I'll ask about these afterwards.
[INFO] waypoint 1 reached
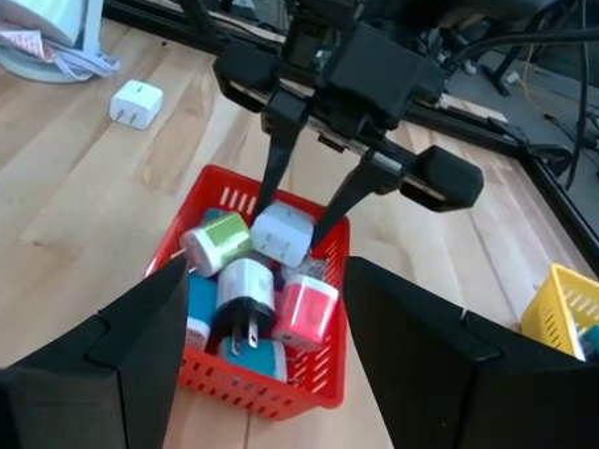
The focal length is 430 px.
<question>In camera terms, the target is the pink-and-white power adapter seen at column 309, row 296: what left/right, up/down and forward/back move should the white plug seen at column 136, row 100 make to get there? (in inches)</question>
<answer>Right by 5.4 inches, down by 6.0 inches, back by 6.9 inches</answer>
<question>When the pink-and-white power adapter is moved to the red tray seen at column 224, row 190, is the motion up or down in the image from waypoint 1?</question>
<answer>Up</answer>
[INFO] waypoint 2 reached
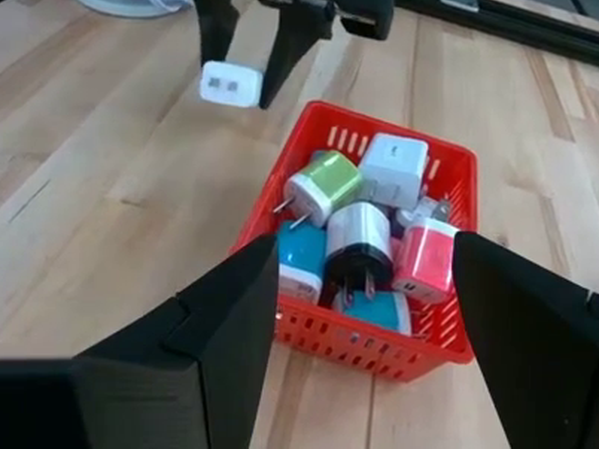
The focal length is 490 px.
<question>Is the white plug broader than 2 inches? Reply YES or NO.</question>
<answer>NO</answer>
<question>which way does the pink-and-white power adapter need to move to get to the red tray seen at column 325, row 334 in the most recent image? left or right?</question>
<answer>Left</answer>
